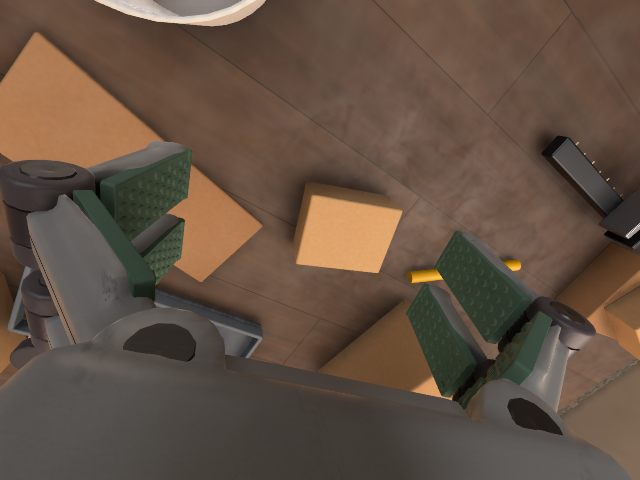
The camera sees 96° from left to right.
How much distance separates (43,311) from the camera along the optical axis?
72 mm

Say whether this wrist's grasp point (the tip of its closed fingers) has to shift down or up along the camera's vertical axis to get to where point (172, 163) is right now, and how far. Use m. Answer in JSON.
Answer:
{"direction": "up", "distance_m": 0.027}

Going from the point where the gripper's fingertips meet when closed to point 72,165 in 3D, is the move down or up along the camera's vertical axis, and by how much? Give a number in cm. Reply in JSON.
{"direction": "up", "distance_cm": 1.9}

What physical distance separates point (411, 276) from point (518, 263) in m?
0.18

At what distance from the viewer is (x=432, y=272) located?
0.43 metres

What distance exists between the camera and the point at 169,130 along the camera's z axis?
0.30 m

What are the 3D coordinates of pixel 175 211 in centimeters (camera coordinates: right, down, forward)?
(-16.7, -3.3, 33.3)

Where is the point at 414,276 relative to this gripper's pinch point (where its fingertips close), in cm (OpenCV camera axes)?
(14.3, 5.3, 30.1)

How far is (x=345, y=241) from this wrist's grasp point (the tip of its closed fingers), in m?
0.21

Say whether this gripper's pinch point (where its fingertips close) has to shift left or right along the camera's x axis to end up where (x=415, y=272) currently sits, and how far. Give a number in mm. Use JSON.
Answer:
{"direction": "right", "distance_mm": 146}

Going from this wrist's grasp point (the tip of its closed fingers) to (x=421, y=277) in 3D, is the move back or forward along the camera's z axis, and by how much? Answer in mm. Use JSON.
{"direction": "forward", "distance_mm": 302}

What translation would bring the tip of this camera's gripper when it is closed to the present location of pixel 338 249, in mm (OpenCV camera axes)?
(24, 10, 215)

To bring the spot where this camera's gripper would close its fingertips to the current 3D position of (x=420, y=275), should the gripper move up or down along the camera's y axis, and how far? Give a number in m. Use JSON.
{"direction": "down", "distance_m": 0.052}

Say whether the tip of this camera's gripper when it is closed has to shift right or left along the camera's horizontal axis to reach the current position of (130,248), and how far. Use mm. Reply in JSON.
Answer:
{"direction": "left", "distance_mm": 32}

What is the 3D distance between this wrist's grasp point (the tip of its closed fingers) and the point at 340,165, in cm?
23.7

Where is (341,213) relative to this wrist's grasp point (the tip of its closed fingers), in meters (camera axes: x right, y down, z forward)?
(0.026, -0.031, 0.192)

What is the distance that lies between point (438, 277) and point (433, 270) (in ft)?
0.04

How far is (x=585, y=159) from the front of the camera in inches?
14.24

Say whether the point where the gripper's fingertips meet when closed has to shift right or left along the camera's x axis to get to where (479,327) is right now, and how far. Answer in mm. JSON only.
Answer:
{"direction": "right", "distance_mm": 57}
